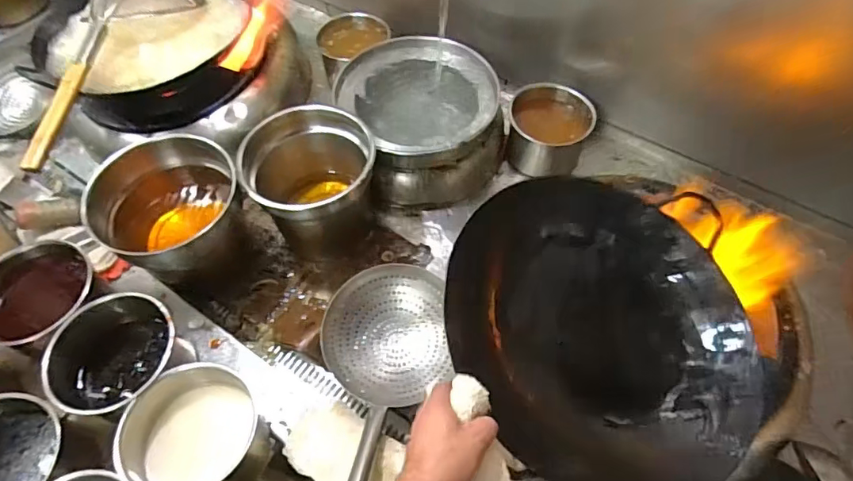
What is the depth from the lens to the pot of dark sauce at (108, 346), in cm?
75.0
